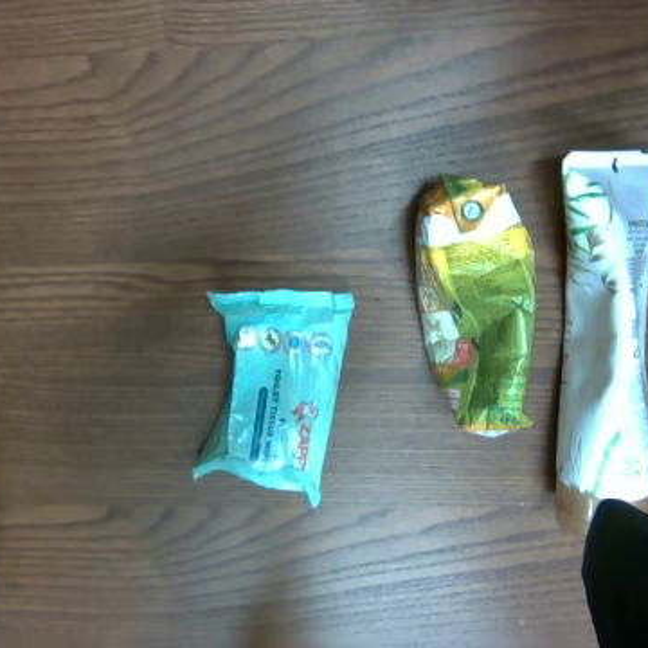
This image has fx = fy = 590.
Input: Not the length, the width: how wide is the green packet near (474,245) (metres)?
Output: For the green packet near (474,245), the width is 0.063 metres.
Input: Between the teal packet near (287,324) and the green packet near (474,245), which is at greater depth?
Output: Measured from the camera, the farther of the teal packet near (287,324) and the green packet near (474,245) is the teal packet.
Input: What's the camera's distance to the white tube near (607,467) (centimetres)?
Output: Along the camera's viewing axis, the white tube near (607,467) is 31.0 centimetres out.
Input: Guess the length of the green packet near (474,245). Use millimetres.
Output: Physically, the green packet near (474,245) is about 129 millimetres in length.
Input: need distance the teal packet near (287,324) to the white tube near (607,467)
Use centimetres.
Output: The vector from the teal packet near (287,324) to the white tube near (607,467) has a length of 18.9 centimetres.
